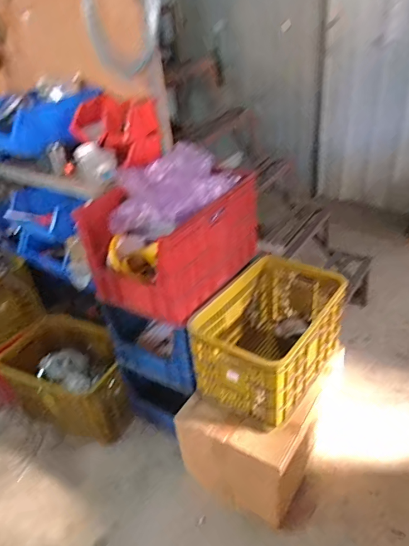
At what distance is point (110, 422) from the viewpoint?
167.4cm

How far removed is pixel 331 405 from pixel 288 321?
0.60m

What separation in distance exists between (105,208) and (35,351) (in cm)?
91.5

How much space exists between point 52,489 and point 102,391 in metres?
0.38

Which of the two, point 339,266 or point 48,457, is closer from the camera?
point 48,457

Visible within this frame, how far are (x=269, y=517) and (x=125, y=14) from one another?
5.733 ft

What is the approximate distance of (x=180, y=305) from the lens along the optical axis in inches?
53.73

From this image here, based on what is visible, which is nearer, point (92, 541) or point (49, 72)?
point (92, 541)

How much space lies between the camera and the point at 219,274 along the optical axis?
1.49 m

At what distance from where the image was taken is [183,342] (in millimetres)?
1412

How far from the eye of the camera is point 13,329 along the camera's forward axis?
1907 millimetres

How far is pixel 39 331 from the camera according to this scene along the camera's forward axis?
1937 millimetres

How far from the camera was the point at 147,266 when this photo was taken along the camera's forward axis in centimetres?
152.9

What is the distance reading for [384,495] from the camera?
1438 millimetres

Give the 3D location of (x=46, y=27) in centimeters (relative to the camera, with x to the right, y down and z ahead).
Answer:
(-60.2, -94.1, 172.2)

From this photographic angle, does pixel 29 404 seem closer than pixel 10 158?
No

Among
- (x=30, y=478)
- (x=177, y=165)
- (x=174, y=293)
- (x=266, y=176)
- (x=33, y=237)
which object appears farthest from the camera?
(x=266, y=176)

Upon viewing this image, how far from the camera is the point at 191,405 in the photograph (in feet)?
4.85

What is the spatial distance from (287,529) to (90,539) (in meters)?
0.68

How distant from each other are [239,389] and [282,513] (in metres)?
0.48

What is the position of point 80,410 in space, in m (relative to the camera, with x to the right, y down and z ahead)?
(-0.485, 0.546, 1.691)

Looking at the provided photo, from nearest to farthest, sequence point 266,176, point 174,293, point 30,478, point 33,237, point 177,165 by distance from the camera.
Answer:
point 174,293
point 177,165
point 30,478
point 33,237
point 266,176

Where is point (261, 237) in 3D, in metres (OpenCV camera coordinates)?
(0.269, -0.167, 1.991)
